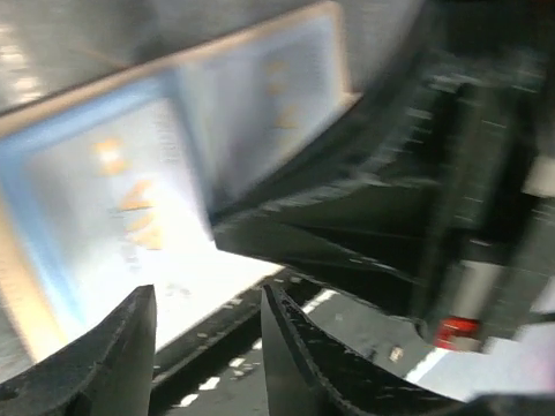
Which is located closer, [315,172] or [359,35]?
[315,172]

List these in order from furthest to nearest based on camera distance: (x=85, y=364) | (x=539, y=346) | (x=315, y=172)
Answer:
(x=539, y=346) > (x=315, y=172) > (x=85, y=364)

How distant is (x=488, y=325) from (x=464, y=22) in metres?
0.083

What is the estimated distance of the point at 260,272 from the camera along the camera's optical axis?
226 mm

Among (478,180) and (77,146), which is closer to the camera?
(478,180)

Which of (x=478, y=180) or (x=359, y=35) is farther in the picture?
(x=359, y=35)

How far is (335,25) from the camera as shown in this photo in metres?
0.215

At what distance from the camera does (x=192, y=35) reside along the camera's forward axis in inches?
6.79

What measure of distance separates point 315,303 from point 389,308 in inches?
3.59

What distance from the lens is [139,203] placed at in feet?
0.568

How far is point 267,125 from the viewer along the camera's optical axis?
200mm

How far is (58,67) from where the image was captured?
0.478 ft

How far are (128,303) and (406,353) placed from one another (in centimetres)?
24.8

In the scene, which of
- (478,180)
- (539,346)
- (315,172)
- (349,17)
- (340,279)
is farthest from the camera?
(539,346)

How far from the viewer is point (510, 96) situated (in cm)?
10.2

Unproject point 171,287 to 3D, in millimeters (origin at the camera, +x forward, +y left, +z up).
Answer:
(192, 42, -31)

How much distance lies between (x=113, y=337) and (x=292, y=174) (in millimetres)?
85

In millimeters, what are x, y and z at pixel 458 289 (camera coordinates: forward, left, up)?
(139, -48, -22)

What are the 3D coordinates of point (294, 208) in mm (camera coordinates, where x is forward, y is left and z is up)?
(163, -5, 0)

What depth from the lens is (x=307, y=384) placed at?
0.261 ft

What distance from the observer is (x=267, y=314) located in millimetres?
128

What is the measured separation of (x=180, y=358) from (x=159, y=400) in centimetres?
2.0

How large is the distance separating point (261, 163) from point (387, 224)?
6.3cm
